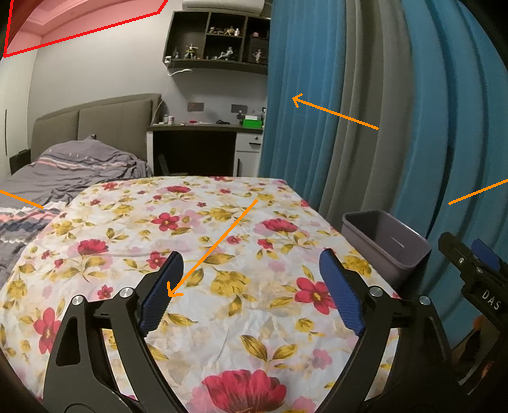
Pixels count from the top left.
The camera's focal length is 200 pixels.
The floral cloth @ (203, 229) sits 416 mm from the camera.
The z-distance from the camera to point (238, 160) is 1548 mm.
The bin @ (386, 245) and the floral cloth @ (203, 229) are 558 mm apart.
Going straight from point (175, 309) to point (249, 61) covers 1994 mm.
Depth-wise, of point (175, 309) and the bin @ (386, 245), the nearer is point (175, 309).
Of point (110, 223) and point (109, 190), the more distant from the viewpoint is point (109, 190).
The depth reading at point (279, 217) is 504 mm.
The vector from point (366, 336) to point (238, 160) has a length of 1559 mm.
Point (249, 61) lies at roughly 1517 mm from the camera.
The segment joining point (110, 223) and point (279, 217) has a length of 434 mm.
